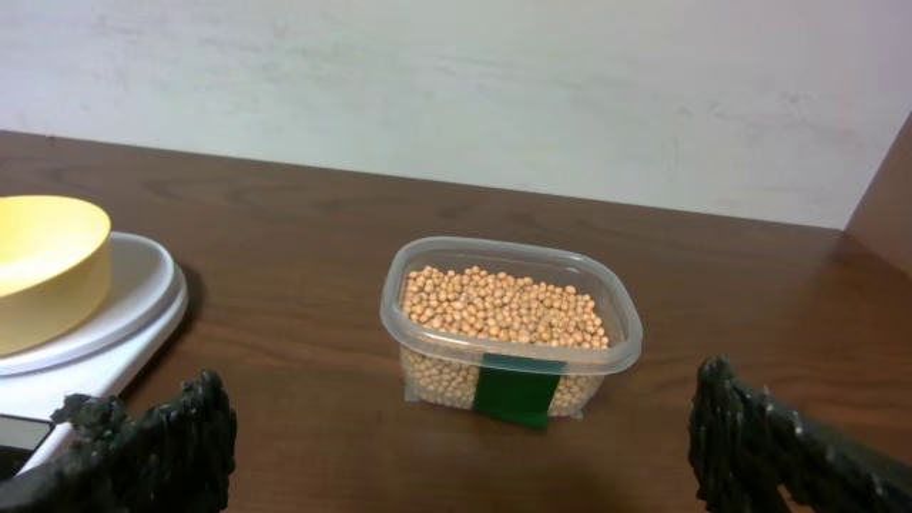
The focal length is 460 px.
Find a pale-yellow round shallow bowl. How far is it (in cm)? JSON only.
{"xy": [54, 228], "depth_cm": 30.0}
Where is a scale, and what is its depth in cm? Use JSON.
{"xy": [87, 362], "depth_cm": 26.3}
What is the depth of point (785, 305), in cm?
47.1
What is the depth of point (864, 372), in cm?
39.2
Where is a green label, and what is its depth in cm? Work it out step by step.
Position in the image: (515, 392)
Opposite edges: (477, 381), (551, 395)
Apparent size = sqrt((551 - 477)**2 + (395 - 381)**2) = 75 px
True size ~ 4.5 cm
Depth = focal length * true size / apparent size = 460 * 4.5 / 75 = 27.6 cm
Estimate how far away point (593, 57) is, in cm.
55.1
